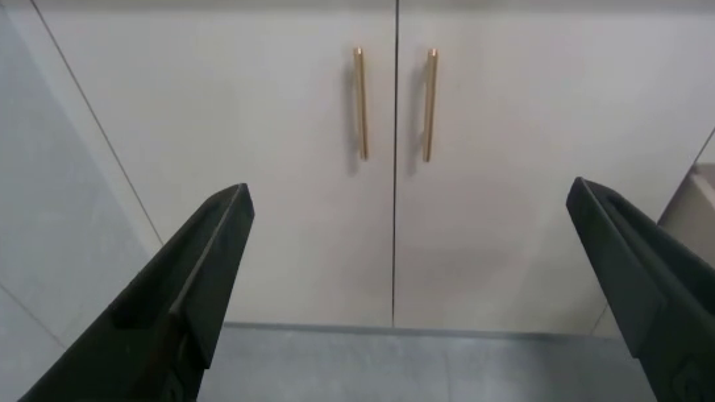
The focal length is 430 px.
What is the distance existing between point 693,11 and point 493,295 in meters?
0.54

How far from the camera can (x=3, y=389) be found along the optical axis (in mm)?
518

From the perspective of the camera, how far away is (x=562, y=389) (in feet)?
2.90

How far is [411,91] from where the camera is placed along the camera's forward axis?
0.52 m

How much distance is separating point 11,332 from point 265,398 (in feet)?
1.70

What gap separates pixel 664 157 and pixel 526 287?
12.81 inches

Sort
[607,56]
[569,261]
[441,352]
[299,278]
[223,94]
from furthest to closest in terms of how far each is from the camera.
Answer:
1. [441,352]
2. [299,278]
3. [569,261]
4. [223,94]
5. [607,56]

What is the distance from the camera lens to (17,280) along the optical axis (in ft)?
1.76

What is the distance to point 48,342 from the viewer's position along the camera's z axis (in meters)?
0.58

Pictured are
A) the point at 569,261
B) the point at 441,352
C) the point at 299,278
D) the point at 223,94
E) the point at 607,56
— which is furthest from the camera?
the point at 441,352

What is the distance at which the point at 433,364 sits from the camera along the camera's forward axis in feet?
3.09

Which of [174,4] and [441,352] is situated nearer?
[174,4]

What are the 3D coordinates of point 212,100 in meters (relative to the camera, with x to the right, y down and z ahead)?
(-0.187, -0.129, 0.561)

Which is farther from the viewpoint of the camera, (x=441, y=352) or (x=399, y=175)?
(x=441, y=352)

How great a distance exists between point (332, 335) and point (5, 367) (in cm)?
61.7

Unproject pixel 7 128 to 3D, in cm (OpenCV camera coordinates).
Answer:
(-41.6, -8.6, 52.1)

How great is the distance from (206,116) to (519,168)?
17.07 inches

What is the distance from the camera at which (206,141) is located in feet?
2.00

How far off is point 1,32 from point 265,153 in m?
0.32

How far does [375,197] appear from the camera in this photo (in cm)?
64.9

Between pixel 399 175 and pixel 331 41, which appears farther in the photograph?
pixel 399 175

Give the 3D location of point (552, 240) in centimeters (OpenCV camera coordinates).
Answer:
(31.9, 6.5, 68.0)

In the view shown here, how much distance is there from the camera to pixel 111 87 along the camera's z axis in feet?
1.85
